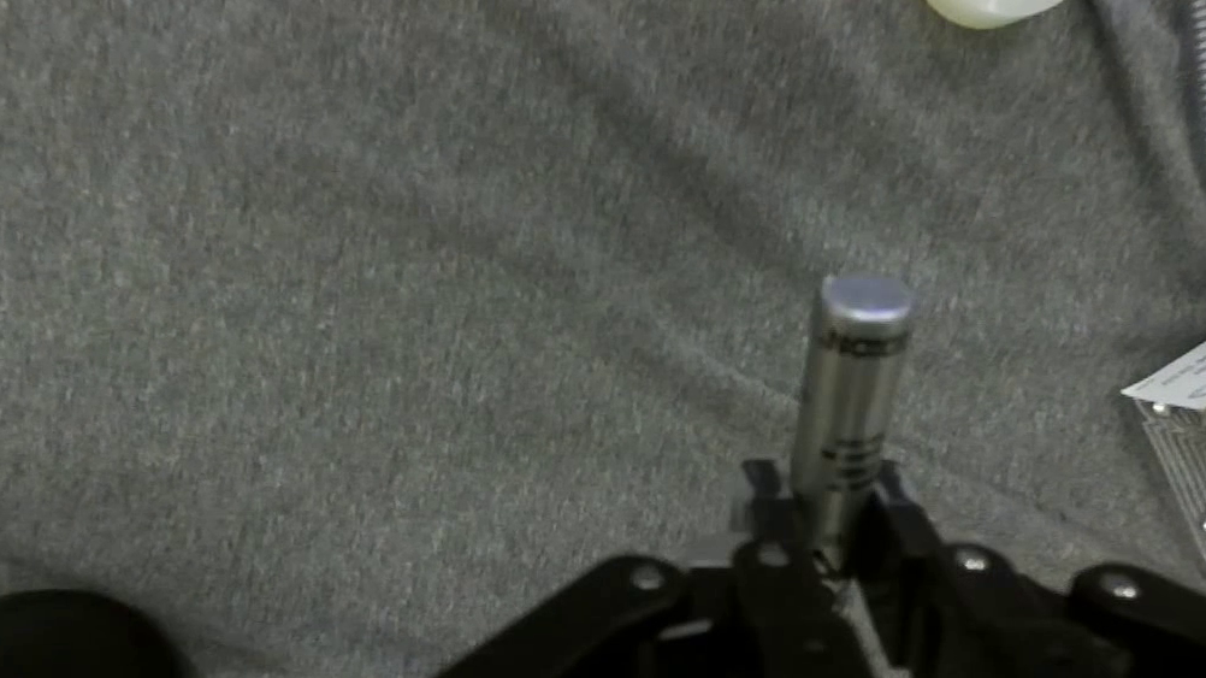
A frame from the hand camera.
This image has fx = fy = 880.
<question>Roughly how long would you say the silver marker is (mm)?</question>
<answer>47 mm</answer>
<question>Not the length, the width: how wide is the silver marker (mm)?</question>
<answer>15 mm</answer>
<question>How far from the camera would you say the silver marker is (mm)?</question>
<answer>143 mm</answer>
